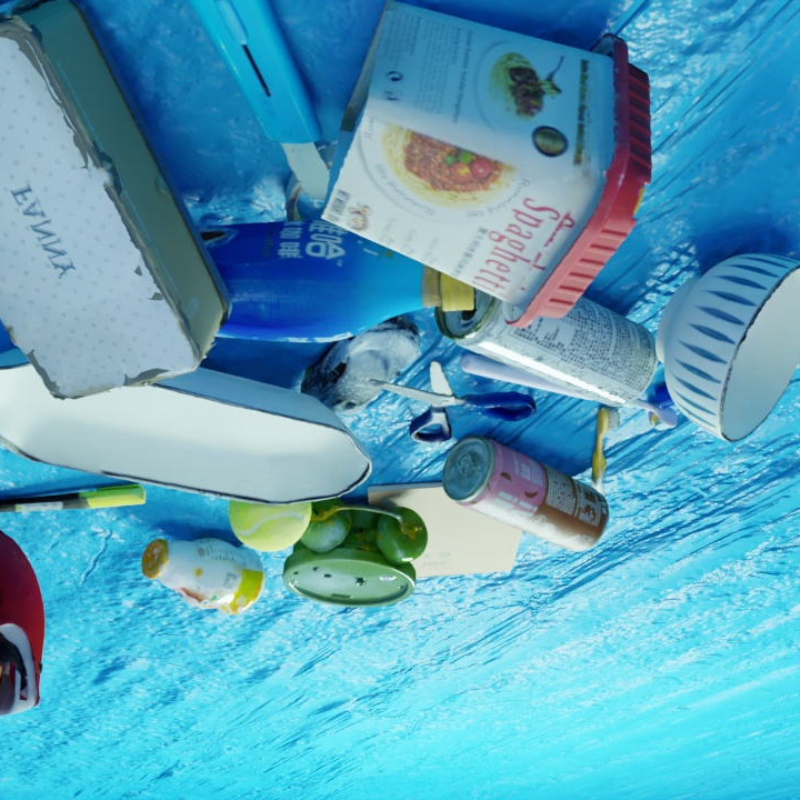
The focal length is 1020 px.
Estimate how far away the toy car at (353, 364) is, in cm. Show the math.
Edges: (322, 402), (408, 318)
Real span parallel to the image plane ≈ 7.9 cm
Span in the image = sqrt((408 - 322)^2 + (402 - 318)^2) = 120 px
Distance from the camera = focal length * real span / span in the image = 1020 * 7.9 / 120 = 67.2 cm
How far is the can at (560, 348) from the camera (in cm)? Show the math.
Edges: (437, 310), (643, 395)
Real span parallel to the image plane ≈ 13.9 cm
Span in the image = sqrt((643 - 437)^2 + (395 - 310)^2) = 223 px
Distance from the camera = focal length * real span / span in the image = 1020 * 13.9 / 223 = 63.6 cm
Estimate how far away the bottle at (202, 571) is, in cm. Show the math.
Edges: (141, 560), (262, 584)
Real span parallel to the image plane ≈ 10.9 cm
Span in the image = sqrt((262 - 141)^2 + (584 - 560)^2) = 123 px
Distance from the camera = focal length * real span / span in the image = 1020 * 10.9 / 123 = 90.4 cm
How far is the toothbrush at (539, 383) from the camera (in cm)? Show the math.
Edges: (461, 357), (677, 422)
Real span parallel to the image plane ≈ 16.4 cm
Span in the image = sqrt((677 - 461)^2 + (422 - 357)^2) = 226 px
Distance from the camera = focal length * real span / span in the image = 1020 * 16.4 / 226 = 74.0 cm
